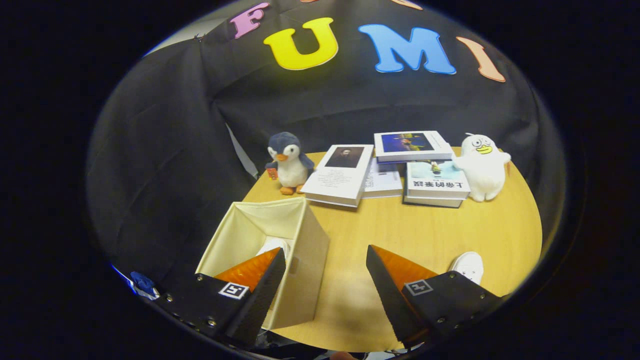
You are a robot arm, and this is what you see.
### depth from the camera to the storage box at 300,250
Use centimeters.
It's about 23.6 cm away.

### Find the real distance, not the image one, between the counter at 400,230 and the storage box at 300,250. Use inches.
Looks like 9.8 in.

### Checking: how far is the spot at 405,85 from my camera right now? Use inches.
About 18.9 in.

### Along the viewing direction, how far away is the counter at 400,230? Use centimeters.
I'd estimate 35.3 cm.

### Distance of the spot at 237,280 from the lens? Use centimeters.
I'd say 7.8 cm.

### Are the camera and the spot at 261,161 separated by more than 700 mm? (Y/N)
Y

